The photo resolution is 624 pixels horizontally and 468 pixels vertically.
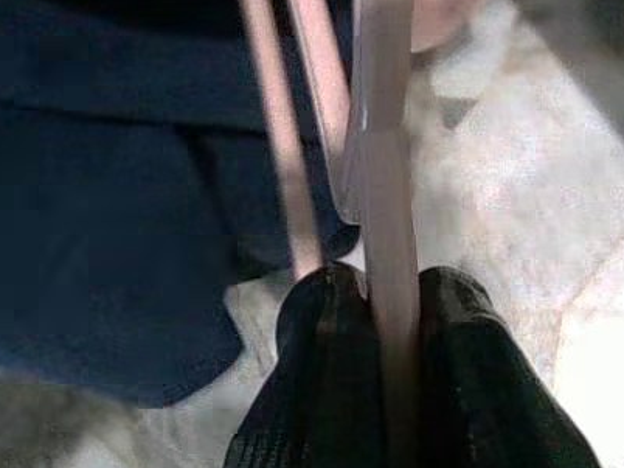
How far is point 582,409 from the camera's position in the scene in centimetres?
61.7

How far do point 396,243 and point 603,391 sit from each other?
61.8 centimetres

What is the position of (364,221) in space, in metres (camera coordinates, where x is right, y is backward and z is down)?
(0.007, -0.083, -0.002)

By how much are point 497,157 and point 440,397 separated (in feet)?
2.290

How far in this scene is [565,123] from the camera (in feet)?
2.284

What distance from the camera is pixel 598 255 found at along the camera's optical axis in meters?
0.641

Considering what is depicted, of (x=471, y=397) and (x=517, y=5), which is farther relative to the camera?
(x=517, y=5)

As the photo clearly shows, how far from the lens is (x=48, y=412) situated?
1.033 metres

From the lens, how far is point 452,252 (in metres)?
0.724

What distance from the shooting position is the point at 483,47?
0.781 metres

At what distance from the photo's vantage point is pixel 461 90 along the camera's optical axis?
78.0 centimetres

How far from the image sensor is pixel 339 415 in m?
0.064

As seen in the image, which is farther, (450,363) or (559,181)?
(559,181)

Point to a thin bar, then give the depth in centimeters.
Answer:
(374, 75), 7.7 centimeters

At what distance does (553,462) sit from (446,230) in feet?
2.269

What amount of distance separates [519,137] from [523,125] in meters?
0.016

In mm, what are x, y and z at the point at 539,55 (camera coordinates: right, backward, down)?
(272, -740, -213)
